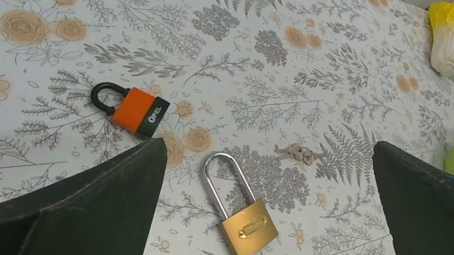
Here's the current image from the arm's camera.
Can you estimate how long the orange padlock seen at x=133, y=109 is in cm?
7

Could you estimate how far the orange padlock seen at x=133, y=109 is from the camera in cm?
35

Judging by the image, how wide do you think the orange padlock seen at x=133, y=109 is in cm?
4

